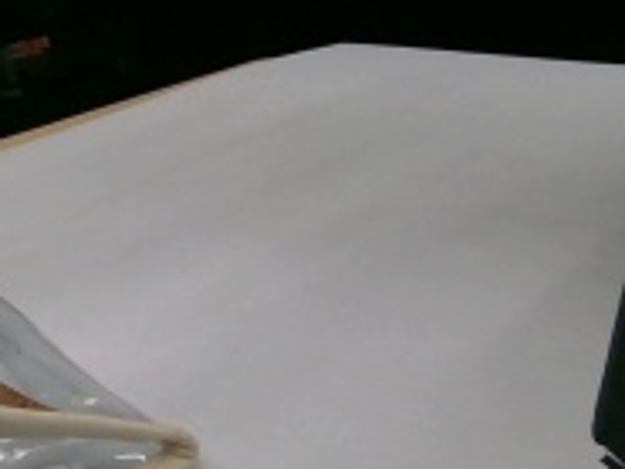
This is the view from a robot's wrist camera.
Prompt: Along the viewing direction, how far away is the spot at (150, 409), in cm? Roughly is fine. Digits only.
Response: 23

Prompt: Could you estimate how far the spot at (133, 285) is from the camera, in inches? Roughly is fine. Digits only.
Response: 12

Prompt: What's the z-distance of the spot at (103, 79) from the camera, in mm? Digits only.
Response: 1344

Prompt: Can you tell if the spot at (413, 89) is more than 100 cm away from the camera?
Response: no

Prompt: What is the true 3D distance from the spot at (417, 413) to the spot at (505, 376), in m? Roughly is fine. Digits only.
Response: 0.04

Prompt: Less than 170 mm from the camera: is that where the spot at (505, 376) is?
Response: no

